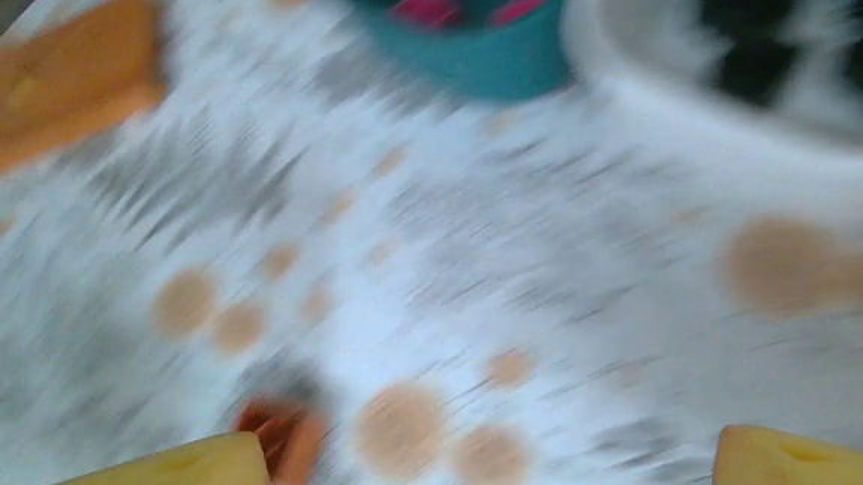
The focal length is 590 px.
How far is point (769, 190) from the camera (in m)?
0.238
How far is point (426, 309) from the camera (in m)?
0.273
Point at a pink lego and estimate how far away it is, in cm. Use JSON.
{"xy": [430, 5], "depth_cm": 33.3}
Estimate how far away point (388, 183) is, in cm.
31.4
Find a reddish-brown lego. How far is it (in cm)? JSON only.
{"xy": [288, 430], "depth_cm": 23.8}
